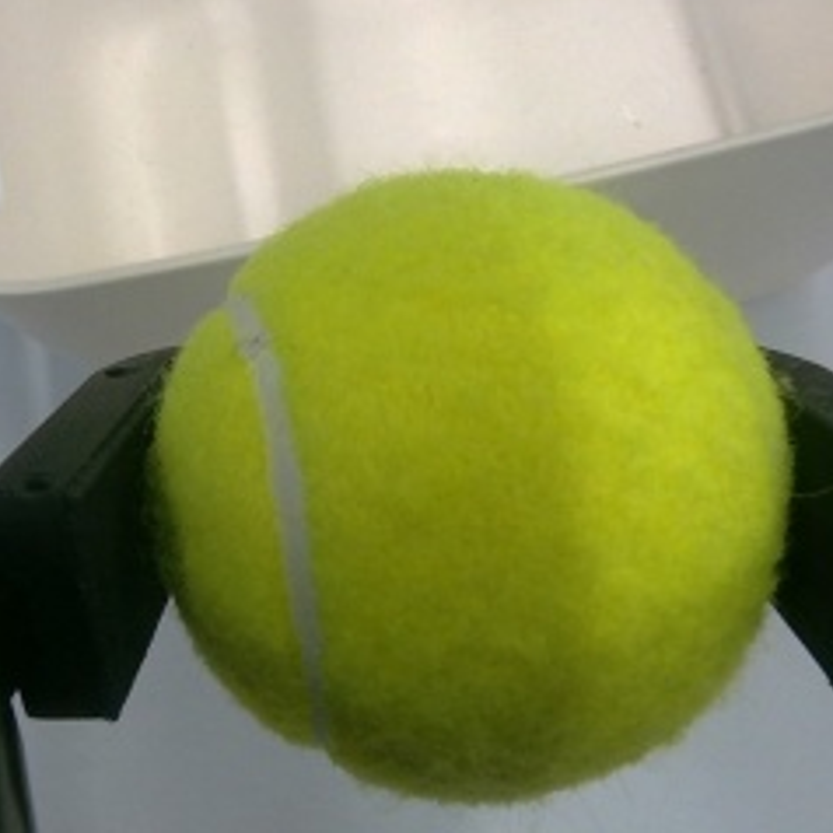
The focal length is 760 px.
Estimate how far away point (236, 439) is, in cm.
7.0
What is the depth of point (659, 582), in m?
0.07
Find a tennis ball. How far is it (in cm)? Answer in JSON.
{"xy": [474, 456], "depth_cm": 6.6}
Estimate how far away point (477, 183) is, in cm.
7.8
